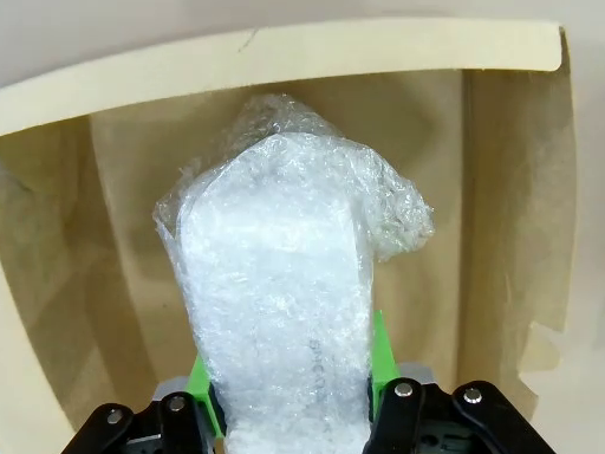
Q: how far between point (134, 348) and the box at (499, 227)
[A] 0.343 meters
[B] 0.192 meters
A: B
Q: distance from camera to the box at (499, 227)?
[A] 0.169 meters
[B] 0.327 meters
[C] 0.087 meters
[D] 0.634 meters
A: A
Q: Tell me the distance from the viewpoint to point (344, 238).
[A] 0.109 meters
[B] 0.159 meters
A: A
